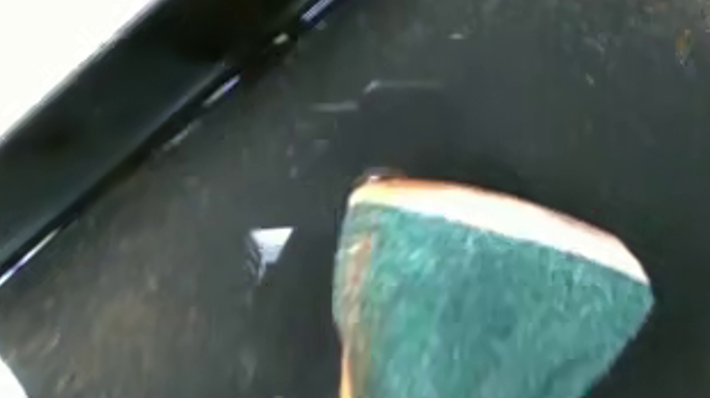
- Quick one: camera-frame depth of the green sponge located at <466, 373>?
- approximately 12.4 cm
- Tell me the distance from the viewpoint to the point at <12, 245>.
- approximately 15.7 cm
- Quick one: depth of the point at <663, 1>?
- approximately 14.9 cm
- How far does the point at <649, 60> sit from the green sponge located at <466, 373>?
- approximately 7.5 cm
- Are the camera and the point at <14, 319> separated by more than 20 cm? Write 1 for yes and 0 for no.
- 0
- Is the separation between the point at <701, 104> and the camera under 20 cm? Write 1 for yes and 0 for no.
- 1
